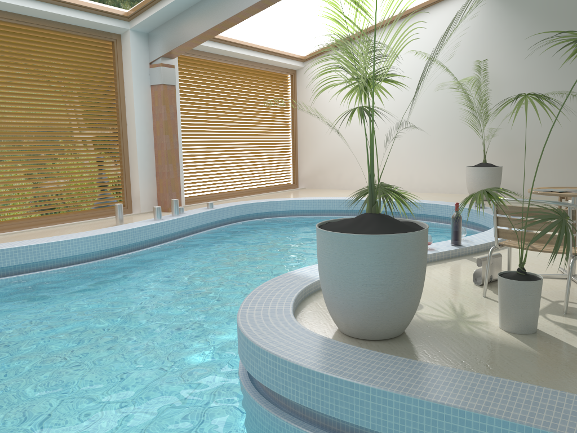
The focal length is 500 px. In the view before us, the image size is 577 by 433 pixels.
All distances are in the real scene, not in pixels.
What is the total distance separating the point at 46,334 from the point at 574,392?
349 cm

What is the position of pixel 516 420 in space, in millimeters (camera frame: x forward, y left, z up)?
(1881, -860, -769)

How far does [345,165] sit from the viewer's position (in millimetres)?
12271

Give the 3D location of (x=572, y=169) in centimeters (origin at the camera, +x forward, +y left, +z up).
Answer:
(957, -544, 90)

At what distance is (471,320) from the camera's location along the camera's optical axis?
317 centimetres

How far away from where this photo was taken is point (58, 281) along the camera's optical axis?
5330 millimetres

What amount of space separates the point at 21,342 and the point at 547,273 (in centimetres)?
422

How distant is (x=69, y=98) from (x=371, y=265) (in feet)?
22.6

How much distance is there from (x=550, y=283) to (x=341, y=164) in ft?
28.3

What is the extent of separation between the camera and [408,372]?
2.30 metres

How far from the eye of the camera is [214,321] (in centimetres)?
400

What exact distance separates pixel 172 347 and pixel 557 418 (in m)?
2.44

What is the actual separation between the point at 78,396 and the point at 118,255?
384cm

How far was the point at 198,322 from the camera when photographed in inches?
157

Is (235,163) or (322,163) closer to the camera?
(235,163)

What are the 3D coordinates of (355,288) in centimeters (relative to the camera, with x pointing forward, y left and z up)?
(274, -37, -39)

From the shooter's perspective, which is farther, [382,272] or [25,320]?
[25,320]

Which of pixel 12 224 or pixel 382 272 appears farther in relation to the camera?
pixel 12 224

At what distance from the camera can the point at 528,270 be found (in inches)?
171

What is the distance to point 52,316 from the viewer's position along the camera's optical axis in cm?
420

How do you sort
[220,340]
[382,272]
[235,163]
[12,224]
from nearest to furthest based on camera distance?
1. [382,272]
2. [220,340]
3. [12,224]
4. [235,163]

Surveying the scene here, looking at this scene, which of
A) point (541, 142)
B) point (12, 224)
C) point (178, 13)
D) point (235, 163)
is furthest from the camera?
point (235, 163)

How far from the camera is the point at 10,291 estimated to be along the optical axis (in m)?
4.96
